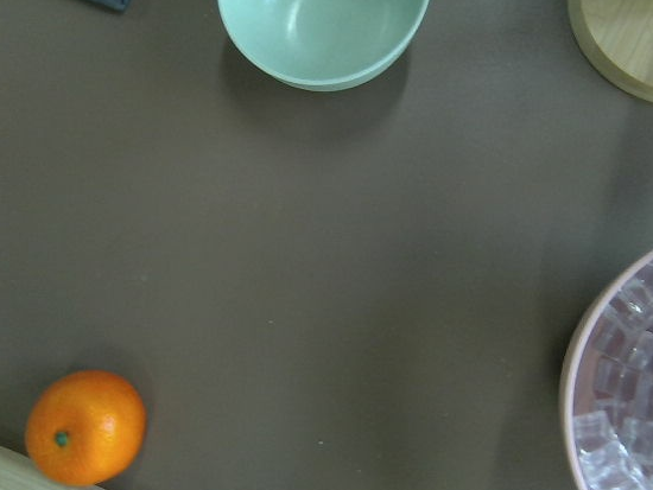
the depth at the spot at pixel (560, 36)? Use a full sentence.
Looking through the camera, the spot at pixel (560, 36) is about 37.2 cm away.
the camera and the spot at pixel (519, 356) more than 15 cm apart?
yes
What is the depth value of the spot at pixel (16, 11)? Use a full sentence.
The spot at pixel (16, 11) has a depth from the camera of 43.6 cm.
Is the spot at pixel (600, 112) or is the spot at pixel (71, 31) the farther one from the camera? Use a full sentence.
Given the spot at pixel (600, 112) and the spot at pixel (71, 31), the farther one from the lens is the spot at pixel (71, 31).
